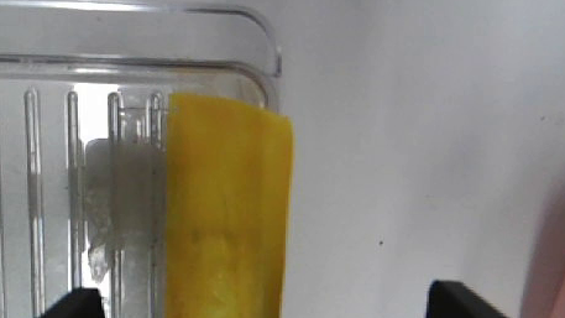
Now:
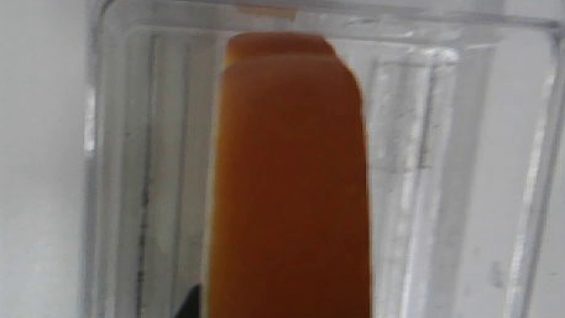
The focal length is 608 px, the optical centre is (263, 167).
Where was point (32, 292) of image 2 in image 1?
out of view
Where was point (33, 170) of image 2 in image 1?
out of view
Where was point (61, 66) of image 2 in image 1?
out of view
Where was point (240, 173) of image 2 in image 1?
moved
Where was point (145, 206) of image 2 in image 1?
out of view
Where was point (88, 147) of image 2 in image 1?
out of view
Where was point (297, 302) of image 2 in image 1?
moved
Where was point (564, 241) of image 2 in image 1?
out of view
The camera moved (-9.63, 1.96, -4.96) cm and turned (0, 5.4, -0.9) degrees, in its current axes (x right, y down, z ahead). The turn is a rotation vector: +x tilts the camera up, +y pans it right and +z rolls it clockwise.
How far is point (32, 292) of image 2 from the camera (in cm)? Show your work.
Match in image 1: out of view, so can't triangulate
Depth by eye ≈ 20.7 cm
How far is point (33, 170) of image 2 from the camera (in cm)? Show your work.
Match in image 1: out of view, so can't triangulate
Depth by eye ≈ 19.9 cm
